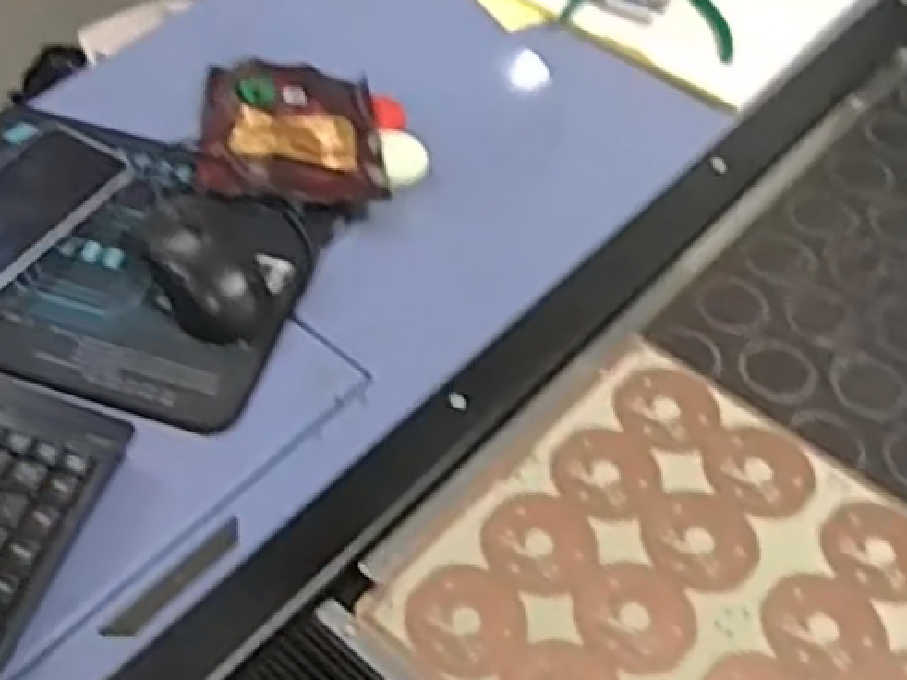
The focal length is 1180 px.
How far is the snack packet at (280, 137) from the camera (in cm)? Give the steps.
Edge pixels: (197, 143), (381, 143)
Real span: about 12.4 cm
Apparent span = 381 - 197 = 184 px
Distance = focal length * real span / apparent span = 1180 * 12.4 / 184 = 79.5 cm
